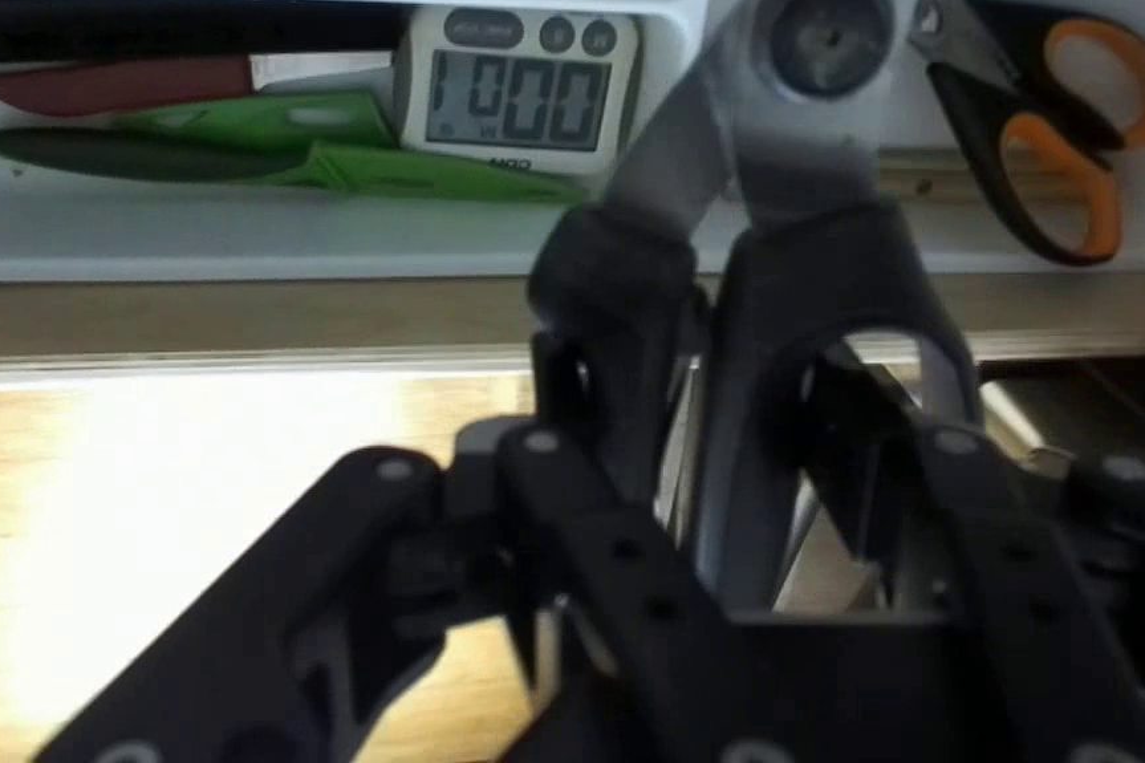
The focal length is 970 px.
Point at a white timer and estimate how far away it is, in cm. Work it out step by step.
Position in the image: (512, 74)
Endpoints: (398, 83), (628, 97)
Apparent size = √((628 - 398)² + (97 - 83)²) = 230 px
Actual size ≈ 8.2 cm
Distance from the camera = focal length · actual size / apparent size = 970 · 8.2 / 230 = 34.6 cm
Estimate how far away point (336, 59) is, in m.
0.337
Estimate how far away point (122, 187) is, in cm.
34.6
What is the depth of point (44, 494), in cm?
135.4
